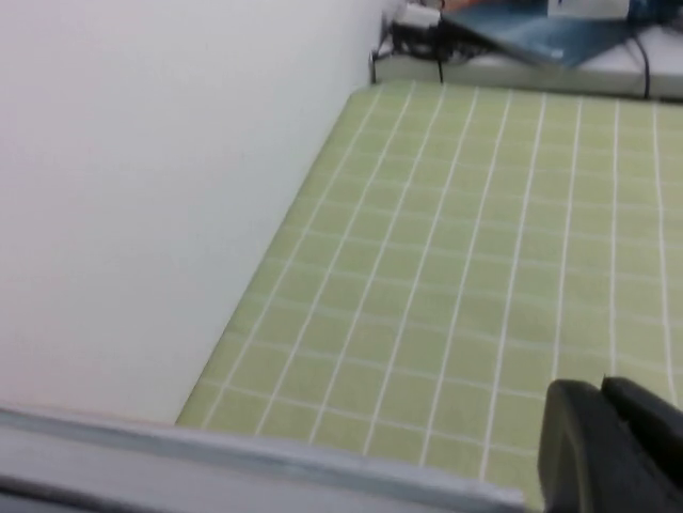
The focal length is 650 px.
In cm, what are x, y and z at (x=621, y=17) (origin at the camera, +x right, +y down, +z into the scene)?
(40.3, -35.7, 95.2)

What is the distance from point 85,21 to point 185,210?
165mm

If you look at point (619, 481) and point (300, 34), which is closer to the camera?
point (619, 481)

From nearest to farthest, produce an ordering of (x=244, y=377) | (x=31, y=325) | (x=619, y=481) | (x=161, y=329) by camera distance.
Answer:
(x=619, y=481), (x=31, y=325), (x=161, y=329), (x=244, y=377)

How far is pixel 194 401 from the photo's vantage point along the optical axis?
0.533m

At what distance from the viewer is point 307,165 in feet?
2.454

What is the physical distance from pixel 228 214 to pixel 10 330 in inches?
9.92

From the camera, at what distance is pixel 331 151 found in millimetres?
811

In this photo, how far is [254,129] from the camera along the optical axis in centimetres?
58.2

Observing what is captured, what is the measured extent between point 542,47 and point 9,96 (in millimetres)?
766

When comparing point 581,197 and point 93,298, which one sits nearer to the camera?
point 93,298

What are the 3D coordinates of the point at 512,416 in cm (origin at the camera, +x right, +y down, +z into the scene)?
(12.8, 11.7, 49.7)

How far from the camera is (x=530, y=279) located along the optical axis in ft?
1.996

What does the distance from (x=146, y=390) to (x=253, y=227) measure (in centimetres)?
20.1

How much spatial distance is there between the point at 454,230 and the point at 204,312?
11.00 inches

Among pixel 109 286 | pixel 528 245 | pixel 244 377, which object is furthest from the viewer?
pixel 528 245

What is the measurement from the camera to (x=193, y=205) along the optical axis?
487 mm

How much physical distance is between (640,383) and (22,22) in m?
0.477

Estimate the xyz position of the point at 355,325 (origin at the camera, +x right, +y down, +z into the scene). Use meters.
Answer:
(0.011, 0.056, 0.584)

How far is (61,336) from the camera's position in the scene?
0.359 metres

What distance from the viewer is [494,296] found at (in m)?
0.596

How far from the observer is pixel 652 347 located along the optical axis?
535 millimetres

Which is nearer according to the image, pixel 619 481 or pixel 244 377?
pixel 619 481
